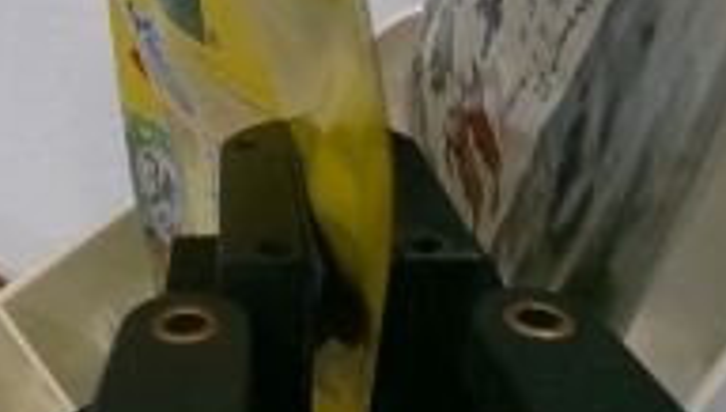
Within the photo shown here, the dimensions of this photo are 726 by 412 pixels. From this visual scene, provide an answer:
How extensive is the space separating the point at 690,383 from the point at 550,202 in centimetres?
13.4

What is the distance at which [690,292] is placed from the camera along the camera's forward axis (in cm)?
28.2

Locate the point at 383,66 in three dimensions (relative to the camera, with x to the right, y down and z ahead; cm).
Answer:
(0.7, -5.2, 30.3)

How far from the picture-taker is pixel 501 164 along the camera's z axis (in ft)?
0.56

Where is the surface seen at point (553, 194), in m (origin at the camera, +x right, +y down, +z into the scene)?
(0.032, -0.002, 0.148)

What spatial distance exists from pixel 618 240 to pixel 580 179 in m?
0.01

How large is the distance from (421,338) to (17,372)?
0.18m

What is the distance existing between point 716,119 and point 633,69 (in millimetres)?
21

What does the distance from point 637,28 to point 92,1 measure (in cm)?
29.5

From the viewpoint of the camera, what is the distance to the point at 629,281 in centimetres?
13.4

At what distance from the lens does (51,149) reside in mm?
311

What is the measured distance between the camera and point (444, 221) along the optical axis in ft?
0.28

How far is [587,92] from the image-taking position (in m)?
0.14

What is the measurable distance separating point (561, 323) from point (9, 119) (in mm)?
294

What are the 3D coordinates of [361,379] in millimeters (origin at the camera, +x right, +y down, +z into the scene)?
(-1, 17, 85)

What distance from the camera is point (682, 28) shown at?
113 mm

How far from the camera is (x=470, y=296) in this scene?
8.1cm

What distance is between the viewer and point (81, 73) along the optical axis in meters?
0.34
